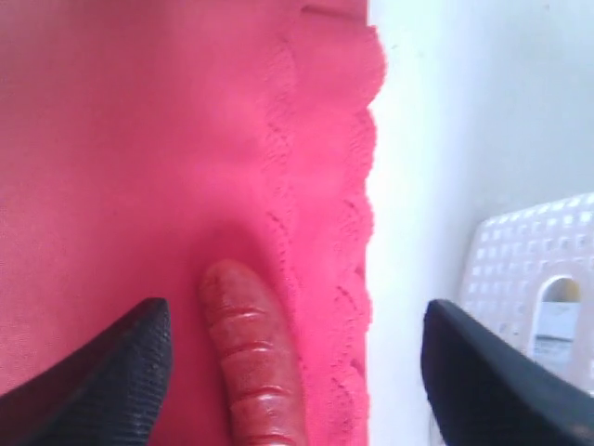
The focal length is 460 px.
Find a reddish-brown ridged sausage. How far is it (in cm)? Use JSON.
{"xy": [245, 358], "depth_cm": 16.3}
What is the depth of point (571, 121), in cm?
27.8
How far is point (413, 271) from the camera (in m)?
0.226
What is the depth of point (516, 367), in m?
0.085
